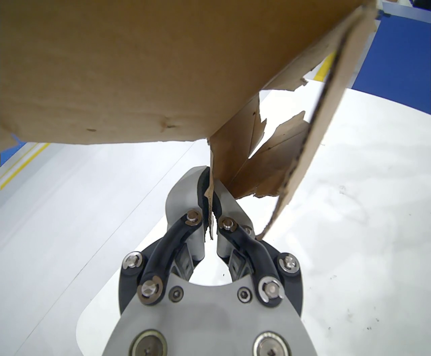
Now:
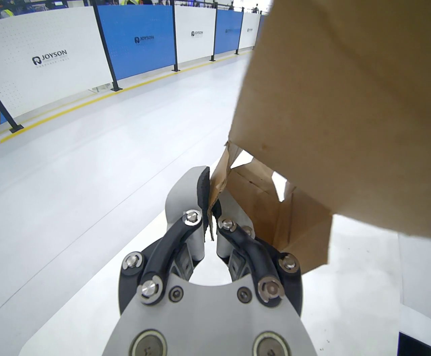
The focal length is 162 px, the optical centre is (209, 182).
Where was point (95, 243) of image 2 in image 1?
[141, 220]
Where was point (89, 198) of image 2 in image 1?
[131, 181]
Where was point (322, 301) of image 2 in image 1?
[372, 276]
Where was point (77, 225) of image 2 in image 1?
[125, 206]
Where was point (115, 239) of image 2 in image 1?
[157, 216]
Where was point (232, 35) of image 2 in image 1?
out of view
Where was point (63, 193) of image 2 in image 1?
[108, 180]
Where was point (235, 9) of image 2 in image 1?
out of view
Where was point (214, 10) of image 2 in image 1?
out of view
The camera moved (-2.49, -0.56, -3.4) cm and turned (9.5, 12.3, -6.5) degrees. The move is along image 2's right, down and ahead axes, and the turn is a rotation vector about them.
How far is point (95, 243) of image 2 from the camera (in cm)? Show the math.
Match in image 1: (141, 220)
Lens distortion: too large to triangulate
Depth ≈ 99.3 cm
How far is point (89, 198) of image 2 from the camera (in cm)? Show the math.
Match in image 1: (131, 181)
Lens distortion: small
With the camera's turn undone = (131, 181) rotated by (-9.5, -12.3, 6.5) degrees = (81, 197)
Parallax in x = 81 − 89 = -8 px, too small to triangulate
Depth ≈ 120.1 cm
